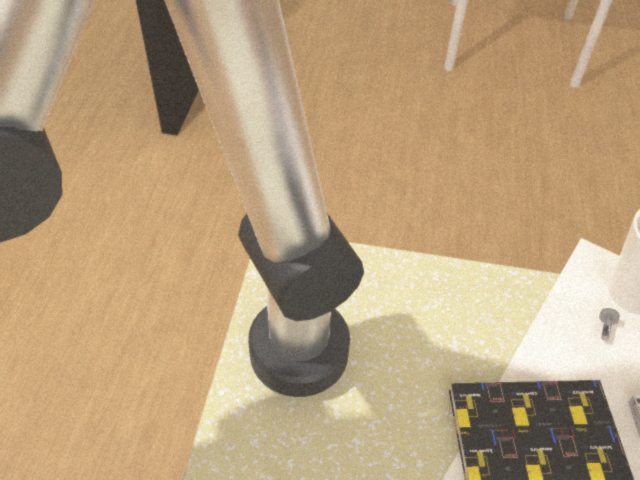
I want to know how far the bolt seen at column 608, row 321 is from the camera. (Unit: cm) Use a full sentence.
The bolt seen at column 608, row 321 lies at roughly 69cm from the camera.
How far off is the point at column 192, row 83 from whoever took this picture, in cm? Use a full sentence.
From the look of it, the point at column 192, row 83 is 190cm from the camera.
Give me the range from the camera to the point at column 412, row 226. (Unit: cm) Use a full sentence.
The range from the camera to the point at column 412, row 226 is 166cm.
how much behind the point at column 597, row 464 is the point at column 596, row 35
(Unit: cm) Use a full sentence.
In this image, the point at column 596, row 35 is behind the point at column 597, row 464 by roughly 131cm.
